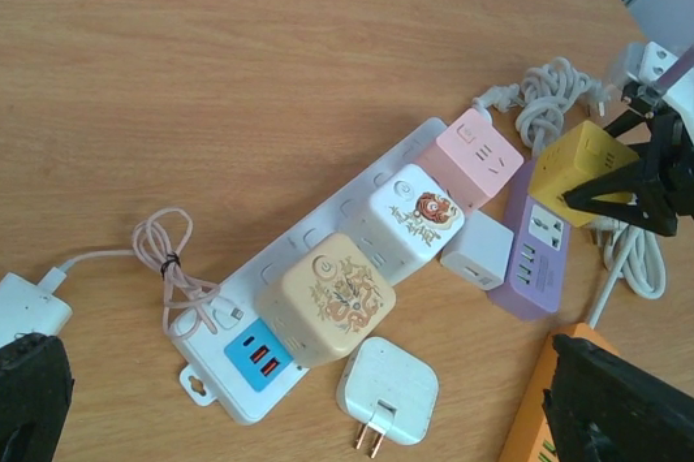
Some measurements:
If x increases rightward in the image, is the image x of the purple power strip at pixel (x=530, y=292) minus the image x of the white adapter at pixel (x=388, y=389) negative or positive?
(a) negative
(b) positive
b

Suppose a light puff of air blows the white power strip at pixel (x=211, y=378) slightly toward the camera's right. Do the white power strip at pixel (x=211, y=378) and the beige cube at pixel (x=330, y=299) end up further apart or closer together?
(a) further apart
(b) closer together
b

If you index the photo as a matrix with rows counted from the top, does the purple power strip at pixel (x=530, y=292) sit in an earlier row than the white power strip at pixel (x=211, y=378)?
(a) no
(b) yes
b

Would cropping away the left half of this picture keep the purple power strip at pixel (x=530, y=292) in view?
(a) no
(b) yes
b

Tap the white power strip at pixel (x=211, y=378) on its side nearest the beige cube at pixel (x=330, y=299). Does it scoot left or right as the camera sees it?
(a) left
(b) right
a

